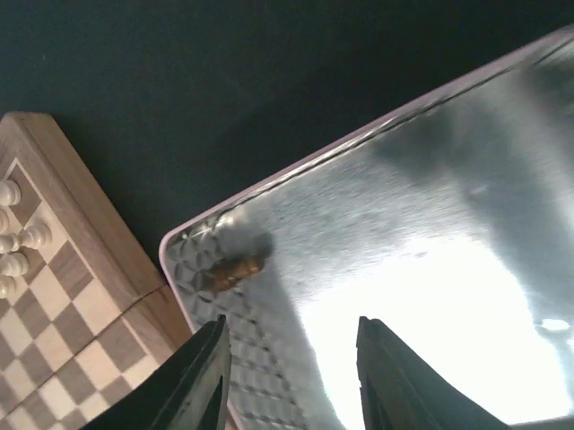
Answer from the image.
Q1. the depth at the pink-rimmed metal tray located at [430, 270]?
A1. About 16.1 cm.

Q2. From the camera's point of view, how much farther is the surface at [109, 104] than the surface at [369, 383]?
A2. About 13.1 cm.

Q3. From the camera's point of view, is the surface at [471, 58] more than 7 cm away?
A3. Yes.

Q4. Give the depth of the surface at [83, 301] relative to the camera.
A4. About 22.0 cm.

